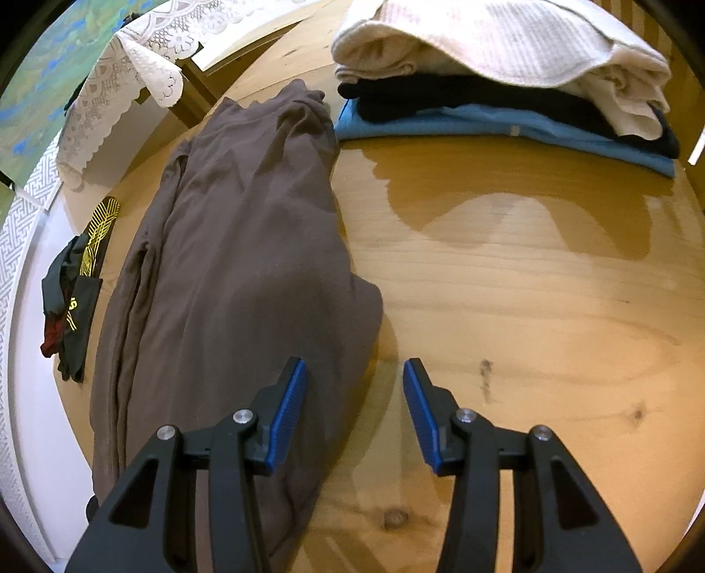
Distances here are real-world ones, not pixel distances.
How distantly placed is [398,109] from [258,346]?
0.559 feet

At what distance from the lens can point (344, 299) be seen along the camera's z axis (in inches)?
4.97

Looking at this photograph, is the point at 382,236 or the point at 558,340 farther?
the point at 382,236

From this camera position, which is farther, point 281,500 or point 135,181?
point 135,181

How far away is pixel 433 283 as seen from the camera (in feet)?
0.439

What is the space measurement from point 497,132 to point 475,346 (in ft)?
0.455

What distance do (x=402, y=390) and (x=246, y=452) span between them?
0.263ft

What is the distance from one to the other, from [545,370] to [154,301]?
0.993 ft

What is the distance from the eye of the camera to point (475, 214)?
0.136m

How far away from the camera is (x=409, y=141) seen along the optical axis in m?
0.168

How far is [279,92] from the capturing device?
0.257 m

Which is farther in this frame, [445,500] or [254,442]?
[445,500]

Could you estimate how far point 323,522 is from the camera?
0.365 ft

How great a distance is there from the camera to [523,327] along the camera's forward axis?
111 millimetres

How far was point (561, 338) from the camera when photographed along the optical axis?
4.00 inches

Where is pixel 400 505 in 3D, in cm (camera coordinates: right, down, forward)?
(2.3, 10.3, 10.4)

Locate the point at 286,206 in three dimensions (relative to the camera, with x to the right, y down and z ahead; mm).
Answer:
(-41, -54, 155)

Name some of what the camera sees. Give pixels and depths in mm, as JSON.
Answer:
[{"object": "brown garment", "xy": [247, 246], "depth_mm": 171}]
